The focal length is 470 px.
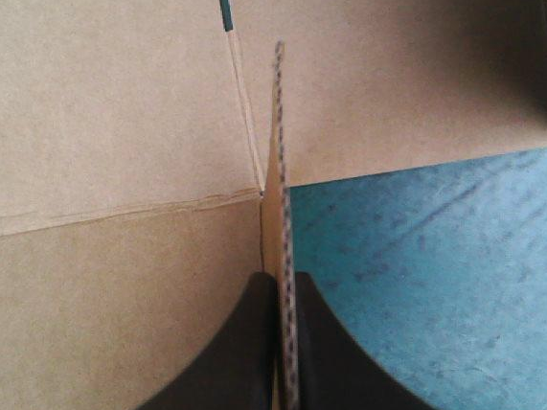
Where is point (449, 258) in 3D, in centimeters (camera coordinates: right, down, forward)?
(6.2, 1.9, 16.8)

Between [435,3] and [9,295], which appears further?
[9,295]

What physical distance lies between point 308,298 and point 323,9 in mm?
110

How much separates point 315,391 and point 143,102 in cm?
14.0

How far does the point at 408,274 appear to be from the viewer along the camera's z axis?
17.1 cm

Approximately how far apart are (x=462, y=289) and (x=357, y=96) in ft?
0.254

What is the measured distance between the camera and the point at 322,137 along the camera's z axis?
0.170m

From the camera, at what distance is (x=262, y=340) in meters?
0.087

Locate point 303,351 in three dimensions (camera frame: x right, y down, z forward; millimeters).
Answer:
(5, 25, 84)

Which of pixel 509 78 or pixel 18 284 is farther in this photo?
pixel 18 284

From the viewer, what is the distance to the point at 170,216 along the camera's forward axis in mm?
182

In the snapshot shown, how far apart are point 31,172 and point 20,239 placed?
2.7cm

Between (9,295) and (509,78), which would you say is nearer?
(509,78)

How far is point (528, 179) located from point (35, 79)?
7.38 inches

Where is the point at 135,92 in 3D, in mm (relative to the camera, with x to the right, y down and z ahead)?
(-53, -43, 181)

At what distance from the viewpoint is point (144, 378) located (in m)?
0.170

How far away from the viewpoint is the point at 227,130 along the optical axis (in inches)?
6.94

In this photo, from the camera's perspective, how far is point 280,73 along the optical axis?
0.170 metres

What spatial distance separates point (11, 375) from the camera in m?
0.174

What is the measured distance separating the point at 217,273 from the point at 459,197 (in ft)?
0.293

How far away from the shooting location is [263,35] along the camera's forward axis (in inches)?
6.71
